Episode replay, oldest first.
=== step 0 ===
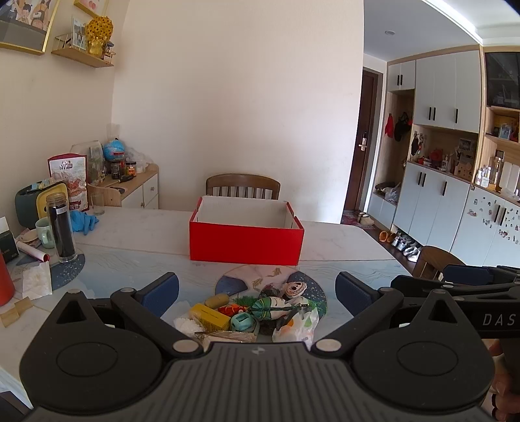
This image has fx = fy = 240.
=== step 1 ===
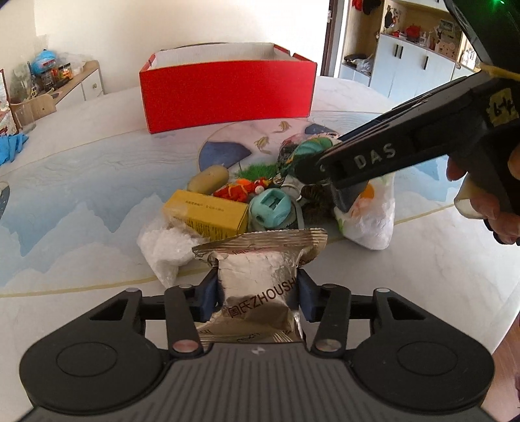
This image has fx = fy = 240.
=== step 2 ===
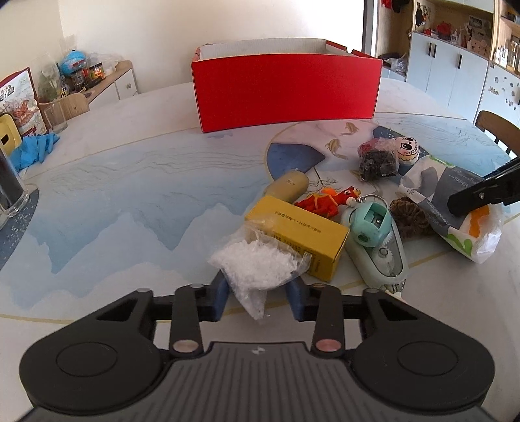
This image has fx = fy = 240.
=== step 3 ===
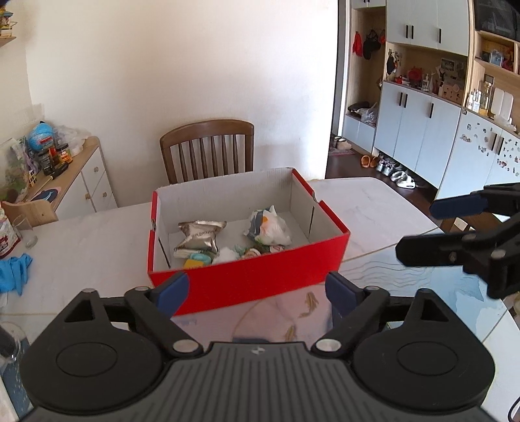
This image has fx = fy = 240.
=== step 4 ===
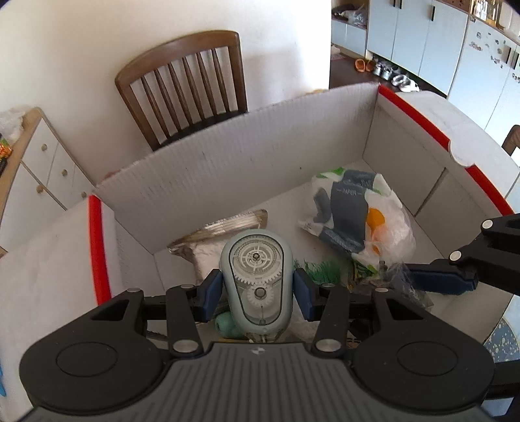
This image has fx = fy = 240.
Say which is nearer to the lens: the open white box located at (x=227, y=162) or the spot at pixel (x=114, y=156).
The open white box located at (x=227, y=162).
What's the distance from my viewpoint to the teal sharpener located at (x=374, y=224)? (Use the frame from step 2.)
16.2 cm.
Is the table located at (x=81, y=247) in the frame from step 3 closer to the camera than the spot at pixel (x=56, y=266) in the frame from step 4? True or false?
False.
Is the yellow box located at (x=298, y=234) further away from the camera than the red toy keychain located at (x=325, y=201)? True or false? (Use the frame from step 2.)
False.
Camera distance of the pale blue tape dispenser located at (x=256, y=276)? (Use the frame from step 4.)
14.6 cm.
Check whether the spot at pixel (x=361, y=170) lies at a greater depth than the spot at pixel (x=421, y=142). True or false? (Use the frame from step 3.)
True.
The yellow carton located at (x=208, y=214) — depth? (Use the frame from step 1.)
19.7 cm.
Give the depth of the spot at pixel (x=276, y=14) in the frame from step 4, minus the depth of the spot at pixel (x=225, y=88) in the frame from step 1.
41.1 cm.
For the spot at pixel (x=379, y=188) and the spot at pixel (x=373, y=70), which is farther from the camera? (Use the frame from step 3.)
The spot at pixel (x=373, y=70).
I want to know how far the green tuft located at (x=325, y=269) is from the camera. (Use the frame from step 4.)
20.9 cm.
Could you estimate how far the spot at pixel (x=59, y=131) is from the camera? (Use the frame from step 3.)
83.0 cm.
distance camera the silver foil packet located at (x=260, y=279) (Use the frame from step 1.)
12.6 cm.
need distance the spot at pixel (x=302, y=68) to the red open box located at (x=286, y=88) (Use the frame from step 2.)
3.7 cm.
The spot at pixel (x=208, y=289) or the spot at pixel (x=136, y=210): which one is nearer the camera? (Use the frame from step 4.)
The spot at pixel (x=208, y=289).
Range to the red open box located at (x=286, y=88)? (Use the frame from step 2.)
30.1 cm.
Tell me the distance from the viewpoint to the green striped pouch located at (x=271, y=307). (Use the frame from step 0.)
37.6 cm.
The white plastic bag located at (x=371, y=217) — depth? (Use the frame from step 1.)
18.2 cm.
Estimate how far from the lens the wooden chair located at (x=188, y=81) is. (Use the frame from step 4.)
78.9 cm.
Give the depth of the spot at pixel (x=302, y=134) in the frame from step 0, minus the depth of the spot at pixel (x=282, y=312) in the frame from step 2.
133.2 cm.
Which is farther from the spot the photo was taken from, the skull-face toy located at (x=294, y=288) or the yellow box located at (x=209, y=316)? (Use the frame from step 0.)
The skull-face toy.
